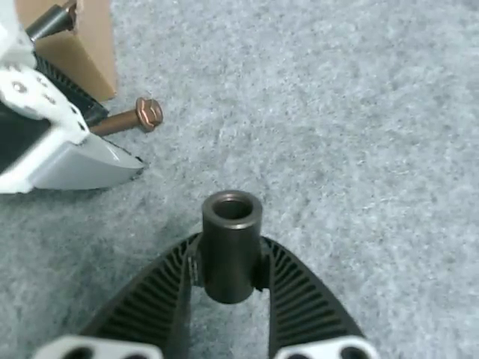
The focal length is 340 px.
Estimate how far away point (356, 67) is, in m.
0.21
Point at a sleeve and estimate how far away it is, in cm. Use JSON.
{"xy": [230, 239], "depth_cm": 10.5}
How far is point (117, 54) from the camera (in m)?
0.25
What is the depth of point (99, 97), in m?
0.23
